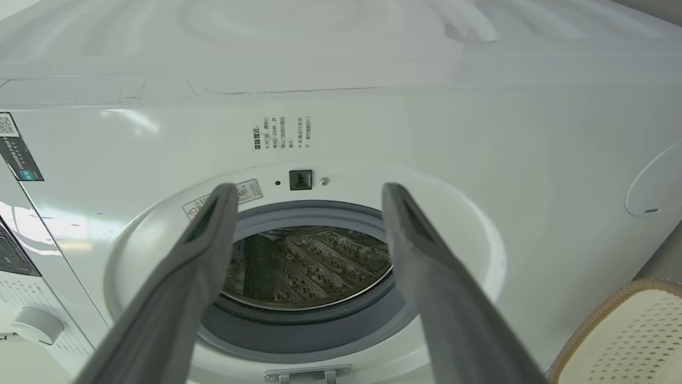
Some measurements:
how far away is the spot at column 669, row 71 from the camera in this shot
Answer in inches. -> 13.1 in
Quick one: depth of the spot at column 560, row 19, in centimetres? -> 45.6 cm
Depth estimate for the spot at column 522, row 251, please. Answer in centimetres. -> 44.7 cm
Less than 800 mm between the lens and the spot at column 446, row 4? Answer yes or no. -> yes
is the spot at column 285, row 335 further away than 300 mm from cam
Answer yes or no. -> yes
